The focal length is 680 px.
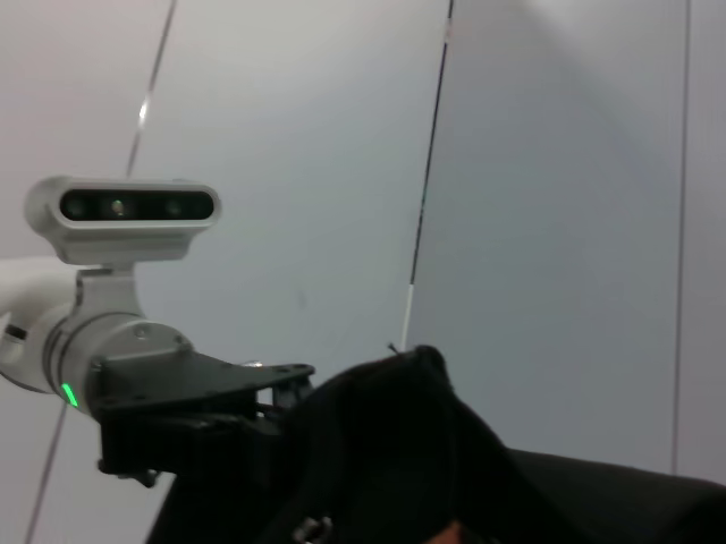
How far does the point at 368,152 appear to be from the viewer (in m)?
0.968

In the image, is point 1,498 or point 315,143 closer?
point 1,498

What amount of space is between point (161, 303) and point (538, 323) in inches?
16.94

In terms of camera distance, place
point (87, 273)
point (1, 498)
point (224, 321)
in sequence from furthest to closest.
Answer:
point (224, 321) → point (1, 498) → point (87, 273)

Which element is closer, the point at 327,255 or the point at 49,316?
the point at 49,316

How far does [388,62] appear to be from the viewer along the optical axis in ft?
3.298

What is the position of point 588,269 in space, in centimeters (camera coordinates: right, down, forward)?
(24.3, -0.5, 77.0)

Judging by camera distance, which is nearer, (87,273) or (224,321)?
(87,273)

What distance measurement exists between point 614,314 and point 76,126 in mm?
599

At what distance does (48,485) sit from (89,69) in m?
0.430

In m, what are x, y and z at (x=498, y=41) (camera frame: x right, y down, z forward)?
(0.179, -0.326, 0.967)

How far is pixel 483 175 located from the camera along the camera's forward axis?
36.53 inches

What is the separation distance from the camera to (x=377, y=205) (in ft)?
3.185

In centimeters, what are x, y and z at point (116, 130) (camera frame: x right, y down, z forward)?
(-27.6, -15.5, 75.0)

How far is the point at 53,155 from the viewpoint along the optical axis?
707mm

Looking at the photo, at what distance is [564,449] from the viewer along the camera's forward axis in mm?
737

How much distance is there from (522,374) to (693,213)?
0.838 feet

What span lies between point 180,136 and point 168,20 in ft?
0.442

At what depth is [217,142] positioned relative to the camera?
2.710 ft

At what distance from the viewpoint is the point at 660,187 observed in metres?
0.724

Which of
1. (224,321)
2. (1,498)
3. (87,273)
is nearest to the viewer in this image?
(87,273)

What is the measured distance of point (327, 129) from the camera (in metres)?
0.928

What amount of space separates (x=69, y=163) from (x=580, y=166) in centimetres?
56.7
